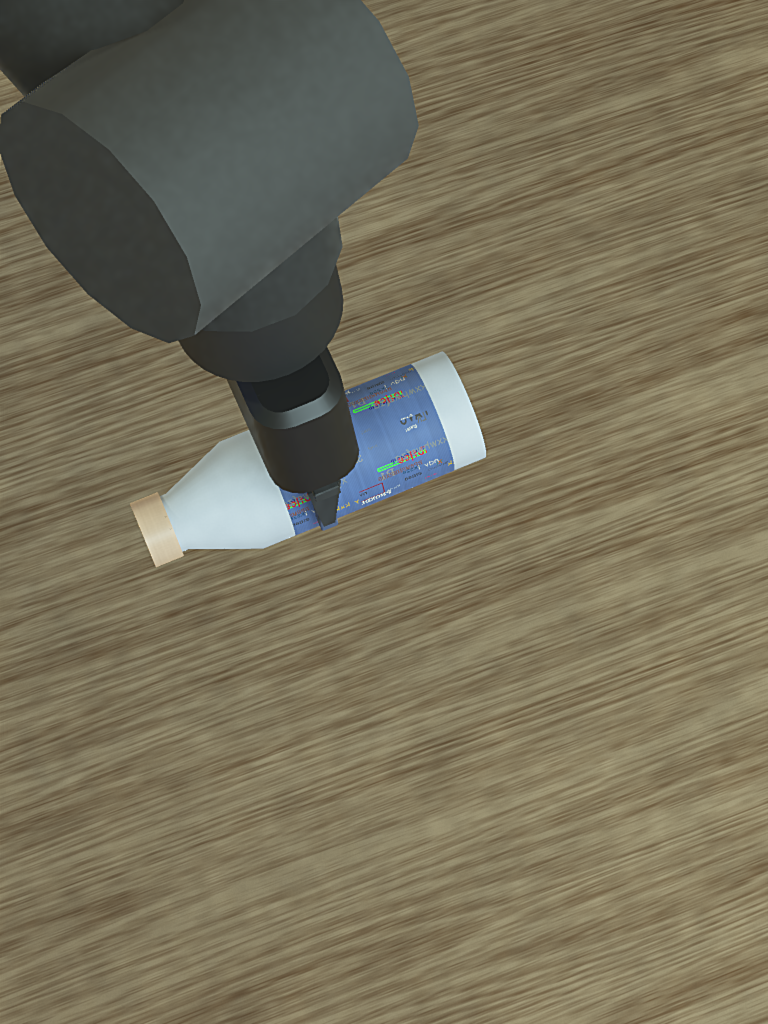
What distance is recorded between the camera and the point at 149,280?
1006 millimetres

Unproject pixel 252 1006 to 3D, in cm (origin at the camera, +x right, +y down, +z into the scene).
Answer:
(-9.2, 34.5, 198.6)

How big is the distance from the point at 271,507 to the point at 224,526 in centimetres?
2.2

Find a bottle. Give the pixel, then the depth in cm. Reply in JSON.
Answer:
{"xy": [395, 456], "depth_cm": 122.2}

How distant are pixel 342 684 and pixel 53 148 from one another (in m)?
1.164

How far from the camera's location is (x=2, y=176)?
2384 mm

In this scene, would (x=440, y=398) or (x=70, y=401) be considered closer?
(x=440, y=398)

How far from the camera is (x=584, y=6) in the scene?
2492 millimetres

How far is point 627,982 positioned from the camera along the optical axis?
199.8cm

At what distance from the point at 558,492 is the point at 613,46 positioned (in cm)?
46.6

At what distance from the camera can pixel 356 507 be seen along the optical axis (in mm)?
1235

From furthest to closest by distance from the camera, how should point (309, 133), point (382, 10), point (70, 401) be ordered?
point (382, 10), point (70, 401), point (309, 133)

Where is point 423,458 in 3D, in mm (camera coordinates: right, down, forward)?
(17, -23, 1226)

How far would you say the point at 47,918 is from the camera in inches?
79.55

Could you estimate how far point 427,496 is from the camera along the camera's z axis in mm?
2215

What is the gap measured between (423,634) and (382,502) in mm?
122

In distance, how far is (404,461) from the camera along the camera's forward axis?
48.18 inches

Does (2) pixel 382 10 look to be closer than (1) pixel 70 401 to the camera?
No
